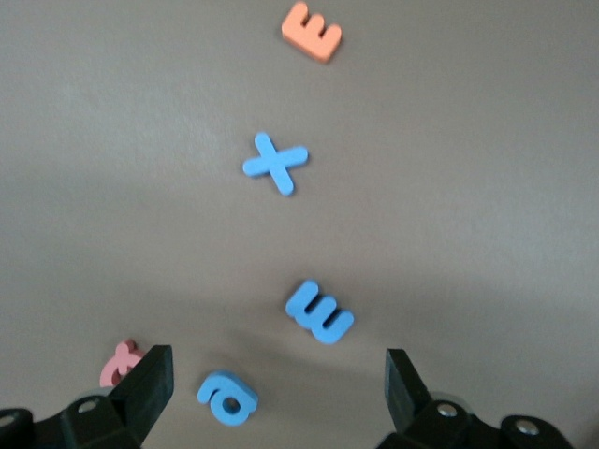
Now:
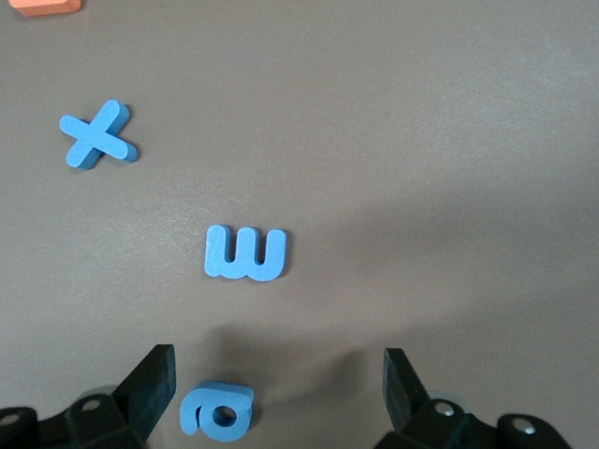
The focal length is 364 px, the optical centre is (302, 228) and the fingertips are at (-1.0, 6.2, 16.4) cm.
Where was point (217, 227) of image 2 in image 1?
[314, 286]
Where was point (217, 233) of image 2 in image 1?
[311, 289]
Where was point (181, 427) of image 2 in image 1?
[197, 397]
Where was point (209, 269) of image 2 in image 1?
[289, 309]
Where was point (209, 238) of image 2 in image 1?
[303, 289]
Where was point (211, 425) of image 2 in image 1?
[218, 407]
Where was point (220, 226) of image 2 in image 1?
[316, 285]
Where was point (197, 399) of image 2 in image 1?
[215, 383]
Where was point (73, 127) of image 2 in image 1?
[264, 145]
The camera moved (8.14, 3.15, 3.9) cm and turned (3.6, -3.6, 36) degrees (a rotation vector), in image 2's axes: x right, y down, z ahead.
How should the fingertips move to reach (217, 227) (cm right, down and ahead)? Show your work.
Same point in image 1: (314, 286)
Lens distortion: small
Without the rotation = (314, 286) rotated by (-3.6, 3.6, -36) degrees = (375, 283)
Parallax in x = 375 - 217 = 158 px
Pixels from centre = 375 - 302 = 73 px
Depth = (focal length * move right - pixels from centre * move ahead) / parallax = (364 * 8.14 - 73 * 3.9) / 158 = (2962.96 - 284.7) / 158 = 2678.26 / 158 = 17.0 cm
Right of the camera = (x - centre x) * depth / focal length = (217 - 302) * 17.0 / 364 = -4.0 cm
Down from the camera = (y - centre y) * depth / focal length = (227 - 228) * 17.0 / 364 = 0.0 cm
Offset = (right, down, depth) - fingertips = (-4.0, 0.0, 17.0) - (-1.0, 6.2, 16.4) = (-3.0, -6.2, 0.6) cm
Between the fingers? no
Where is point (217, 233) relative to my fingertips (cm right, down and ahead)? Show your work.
Same point in image 1: (311, 289)
Lens distortion: small
Without the rotation = (311, 289) rotated by (-3.6, 3.6, -36) degrees = (375, 287)
Parallax in x = 375 - 217 = 158 px
Pixels from centre = 375 - 302 = 73 px
Depth = (focal length * move right - pixels from centre * move ahead) / parallax = (364 * 8.14 - 73 * 3.9) / 158 = (2962.96 - 284.7) / 158 = 2678.26 / 158 = 17.0 cm
Right of the camera = (x - centre x) * depth / focal length = (217 - 302) * 17.0 / 364 = -4.0 cm
Down from the camera = (y - centre y) * depth / focal length = (233 - 228) * 17.0 / 364 = 0.2 cm
Offset = (right, down, depth) - fingertips = (-4.0, 0.2, 17.0) - (-1.0, 6.2, 16.4) = (-3.0, -6.0, 0.6) cm
Between the fingers? no
